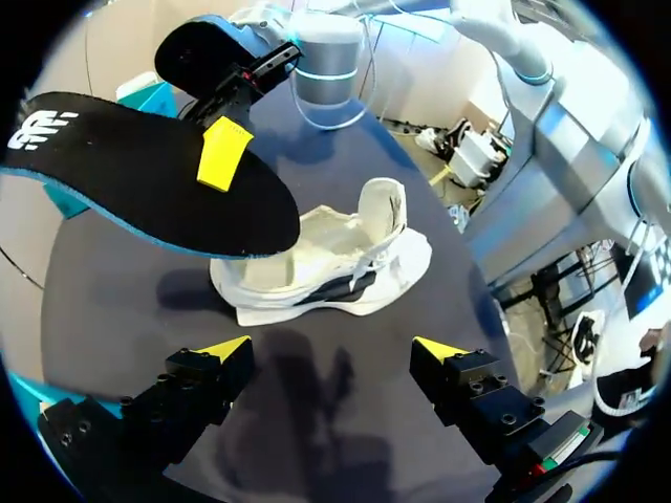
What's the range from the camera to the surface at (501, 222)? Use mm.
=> 540
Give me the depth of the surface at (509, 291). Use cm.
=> 133.5
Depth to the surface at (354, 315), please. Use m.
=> 0.288
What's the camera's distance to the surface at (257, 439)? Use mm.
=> 184
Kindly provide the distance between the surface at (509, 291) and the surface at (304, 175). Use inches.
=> 69.8
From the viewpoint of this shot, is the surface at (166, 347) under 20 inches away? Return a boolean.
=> True
